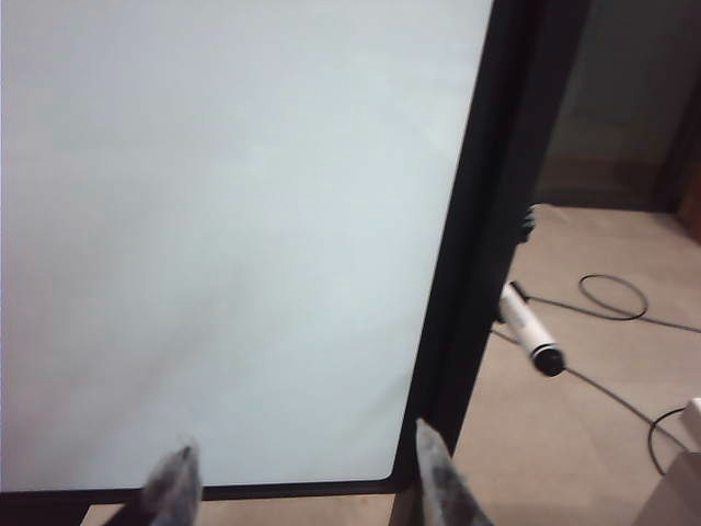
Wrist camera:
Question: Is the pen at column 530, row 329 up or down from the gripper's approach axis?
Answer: down

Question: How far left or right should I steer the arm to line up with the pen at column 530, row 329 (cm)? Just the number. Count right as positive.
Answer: +10

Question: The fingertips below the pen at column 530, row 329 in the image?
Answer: yes

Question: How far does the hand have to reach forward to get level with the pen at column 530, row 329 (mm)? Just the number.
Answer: 140

